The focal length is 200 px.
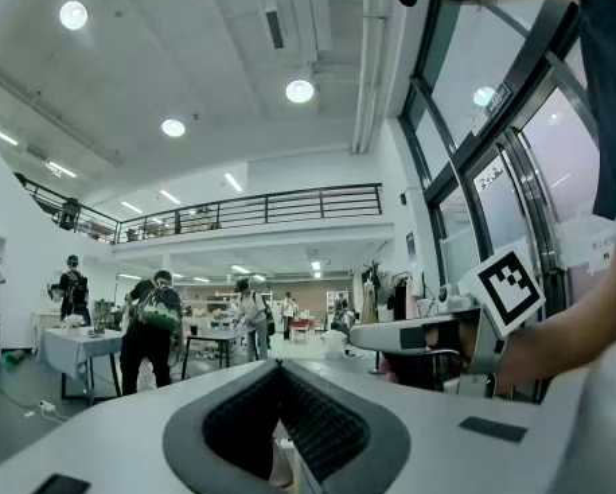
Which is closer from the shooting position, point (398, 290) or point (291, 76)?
point (398, 290)

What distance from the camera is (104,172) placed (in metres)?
5.757

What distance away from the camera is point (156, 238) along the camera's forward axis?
498.4 centimetres

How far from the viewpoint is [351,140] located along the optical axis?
17.902 feet

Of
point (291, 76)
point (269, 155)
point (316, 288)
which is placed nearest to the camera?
point (291, 76)

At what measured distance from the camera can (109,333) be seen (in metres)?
1.429

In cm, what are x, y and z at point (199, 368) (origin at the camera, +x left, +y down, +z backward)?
(192.6, 222.0, -301.3)

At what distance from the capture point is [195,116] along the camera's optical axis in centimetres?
487.0

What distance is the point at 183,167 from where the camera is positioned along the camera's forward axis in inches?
231.84

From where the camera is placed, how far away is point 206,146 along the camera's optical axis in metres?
5.737

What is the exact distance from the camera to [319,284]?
26.085 feet

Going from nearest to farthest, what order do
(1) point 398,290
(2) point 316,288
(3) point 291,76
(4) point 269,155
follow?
1. (1) point 398,290
2. (3) point 291,76
3. (4) point 269,155
4. (2) point 316,288

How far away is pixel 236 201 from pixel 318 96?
364.0 cm

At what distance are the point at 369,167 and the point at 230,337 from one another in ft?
17.381

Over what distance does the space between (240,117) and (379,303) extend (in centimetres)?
614.9

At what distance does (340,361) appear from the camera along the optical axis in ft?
13.377

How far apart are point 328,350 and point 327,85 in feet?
21.299

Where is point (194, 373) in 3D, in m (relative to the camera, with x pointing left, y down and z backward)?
(1.851, 2.126, -2.704)

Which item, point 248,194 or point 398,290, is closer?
point 398,290

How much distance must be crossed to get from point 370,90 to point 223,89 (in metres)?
3.612

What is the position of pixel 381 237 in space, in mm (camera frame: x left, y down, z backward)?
(-1696, -226, -4677)

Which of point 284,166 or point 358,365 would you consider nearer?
point 358,365

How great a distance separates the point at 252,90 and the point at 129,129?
415.3 cm
